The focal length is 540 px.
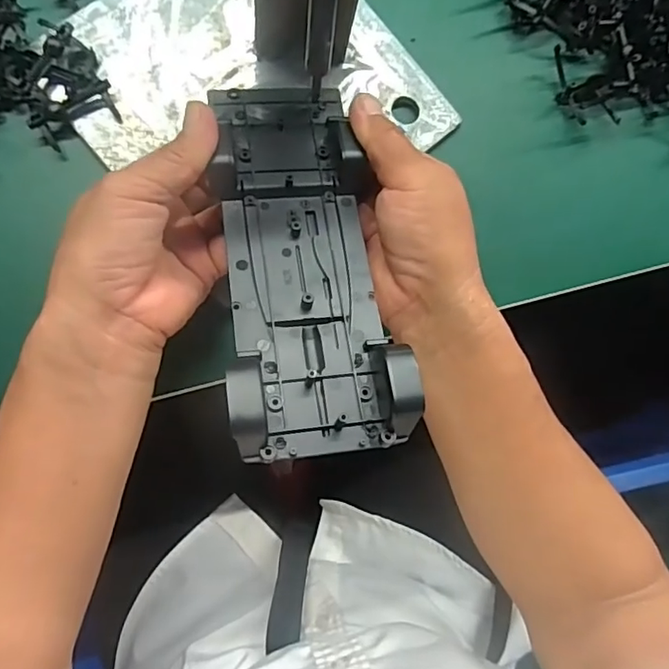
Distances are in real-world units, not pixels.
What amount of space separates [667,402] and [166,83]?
111.8cm

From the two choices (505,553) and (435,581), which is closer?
(505,553)

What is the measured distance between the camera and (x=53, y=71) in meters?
0.32

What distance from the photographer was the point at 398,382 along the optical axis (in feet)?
0.74

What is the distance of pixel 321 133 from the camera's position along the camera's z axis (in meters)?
0.29

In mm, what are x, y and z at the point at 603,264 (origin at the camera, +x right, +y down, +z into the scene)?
(181, -47, 365)

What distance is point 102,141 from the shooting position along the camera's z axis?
323mm

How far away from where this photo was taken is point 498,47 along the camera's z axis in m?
0.38

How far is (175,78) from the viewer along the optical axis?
1.091ft

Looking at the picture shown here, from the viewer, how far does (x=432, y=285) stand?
259 mm

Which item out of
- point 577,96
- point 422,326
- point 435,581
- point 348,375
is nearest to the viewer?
point 348,375

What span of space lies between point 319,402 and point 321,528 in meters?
0.32

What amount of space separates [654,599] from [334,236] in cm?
24.7

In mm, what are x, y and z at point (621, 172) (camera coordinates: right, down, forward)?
(198, -112, 375)

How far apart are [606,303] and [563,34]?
0.94 m

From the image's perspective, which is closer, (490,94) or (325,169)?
(325,169)

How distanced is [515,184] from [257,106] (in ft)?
0.60

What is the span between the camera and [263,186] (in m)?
0.27

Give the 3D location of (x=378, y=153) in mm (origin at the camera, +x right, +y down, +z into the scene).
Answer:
(21, -87, 262)

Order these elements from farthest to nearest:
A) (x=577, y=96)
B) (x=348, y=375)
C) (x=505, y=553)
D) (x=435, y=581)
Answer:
(x=435, y=581) > (x=577, y=96) > (x=505, y=553) > (x=348, y=375)

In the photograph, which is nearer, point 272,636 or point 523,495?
point 523,495

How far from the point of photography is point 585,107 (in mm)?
367

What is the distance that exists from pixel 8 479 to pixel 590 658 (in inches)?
11.56
